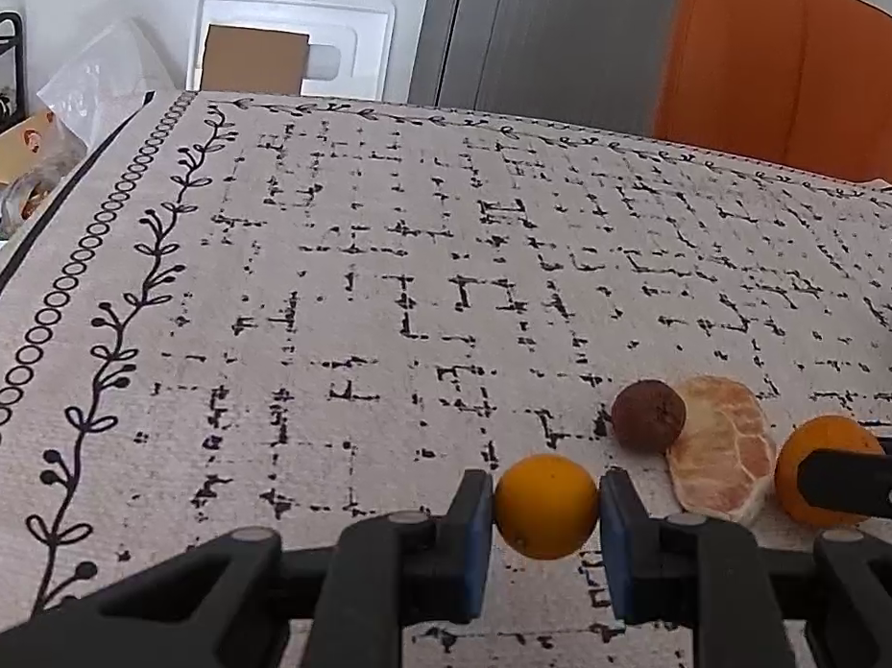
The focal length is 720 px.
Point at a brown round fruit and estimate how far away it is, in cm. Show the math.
Pixel: (649, 416)
Endpoints: (635, 452), (659, 380)
Apparent size = √((659 - 635)² + (452 - 380)²) = 76 px
Physical size ≈ 2.6 cm
Distance from the camera = focal length × physical size / apparent size = 720 × 2.6 / 76 = 24.6 cm
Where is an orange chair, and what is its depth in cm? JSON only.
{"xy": [799, 72], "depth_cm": 83.8}
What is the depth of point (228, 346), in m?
0.233
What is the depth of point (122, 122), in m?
0.388
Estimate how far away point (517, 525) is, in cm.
13.7
